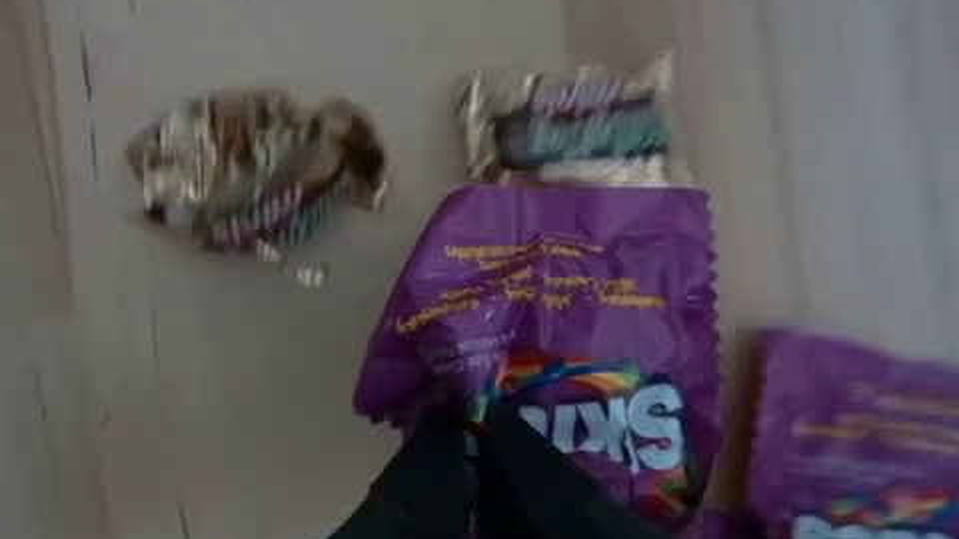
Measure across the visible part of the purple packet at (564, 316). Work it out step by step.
Real size ~ 5.9 cm
Edge pixels: (407, 259), (717, 372)
Size in pixels = sqrt((717 - 407)**2 + (372 - 259)**2) = 330 px
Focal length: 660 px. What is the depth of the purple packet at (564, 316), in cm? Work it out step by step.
Distance = focal length * real size / size in pixels = 660 * 5.9 / 330 = 11.8 cm
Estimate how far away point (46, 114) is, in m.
0.12
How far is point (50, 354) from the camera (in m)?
0.13
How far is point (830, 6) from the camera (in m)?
0.15
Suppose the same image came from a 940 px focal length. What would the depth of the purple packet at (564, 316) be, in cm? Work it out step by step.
Distance = focal length * real size / size in pixels = 940 * 5.9 / 330 = 16.8 cm
